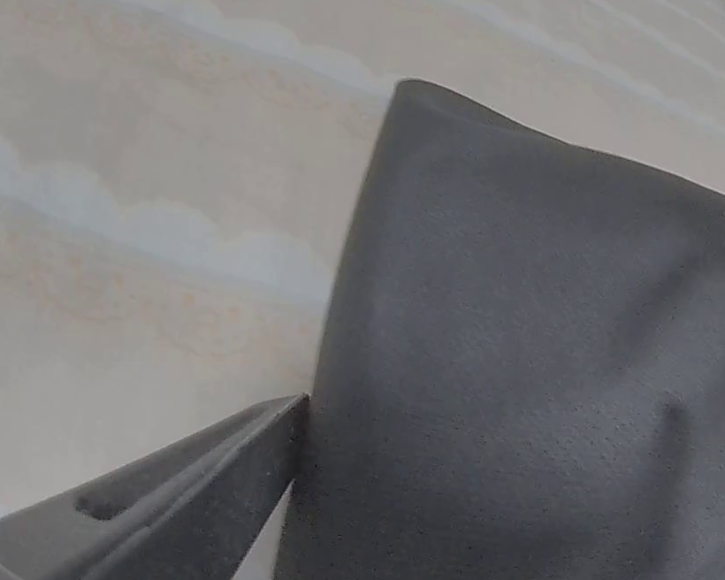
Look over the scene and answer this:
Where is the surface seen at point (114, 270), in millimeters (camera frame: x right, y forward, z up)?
(-59, 111, 2)

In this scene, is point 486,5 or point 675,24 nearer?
point 486,5

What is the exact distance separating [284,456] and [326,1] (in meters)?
0.155

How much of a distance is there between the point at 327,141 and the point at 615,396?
0.115 metres

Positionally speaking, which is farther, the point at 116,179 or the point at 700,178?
the point at 700,178

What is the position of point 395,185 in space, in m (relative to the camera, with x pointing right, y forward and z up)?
(0.009, 0.131, 0.030)

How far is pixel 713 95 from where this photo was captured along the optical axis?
236mm

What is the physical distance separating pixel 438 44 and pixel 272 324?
129 millimetres

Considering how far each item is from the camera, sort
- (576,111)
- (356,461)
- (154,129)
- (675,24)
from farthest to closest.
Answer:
(675,24) > (576,111) > (154,129) > (356,461)

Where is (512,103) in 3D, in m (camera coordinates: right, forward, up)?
(0.058, 0.168, 0.075)

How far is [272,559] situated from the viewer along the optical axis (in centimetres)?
10.1

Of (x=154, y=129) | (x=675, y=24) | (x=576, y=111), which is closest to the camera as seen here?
(x=154, y=129)

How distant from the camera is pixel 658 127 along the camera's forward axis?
0.644 feet

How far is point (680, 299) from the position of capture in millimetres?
134

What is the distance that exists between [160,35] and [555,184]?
5.45 inches

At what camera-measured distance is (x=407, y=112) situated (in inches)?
5.72

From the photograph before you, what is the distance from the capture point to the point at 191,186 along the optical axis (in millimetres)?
123

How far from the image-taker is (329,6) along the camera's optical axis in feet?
0.522

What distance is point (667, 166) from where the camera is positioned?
0.606ft

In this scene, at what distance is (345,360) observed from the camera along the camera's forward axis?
11.2cm

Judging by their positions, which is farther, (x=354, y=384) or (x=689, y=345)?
(x=689, y=345)

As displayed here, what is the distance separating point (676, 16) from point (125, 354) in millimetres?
426

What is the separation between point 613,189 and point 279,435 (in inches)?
5.03
